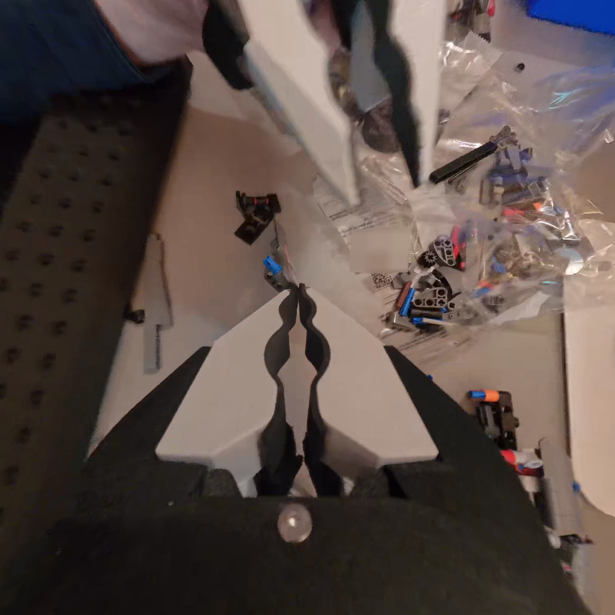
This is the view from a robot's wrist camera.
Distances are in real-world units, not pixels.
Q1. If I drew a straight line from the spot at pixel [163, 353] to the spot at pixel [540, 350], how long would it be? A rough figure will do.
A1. 28 cm

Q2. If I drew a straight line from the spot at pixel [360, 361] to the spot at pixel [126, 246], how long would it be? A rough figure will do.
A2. 20 cm

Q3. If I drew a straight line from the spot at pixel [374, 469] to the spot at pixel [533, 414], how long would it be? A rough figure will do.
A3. 22 cm

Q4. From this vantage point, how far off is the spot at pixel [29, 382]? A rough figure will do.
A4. 17 cm

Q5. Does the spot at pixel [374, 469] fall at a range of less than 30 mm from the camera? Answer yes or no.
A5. no

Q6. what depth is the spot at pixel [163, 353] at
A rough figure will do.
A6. 21 cm

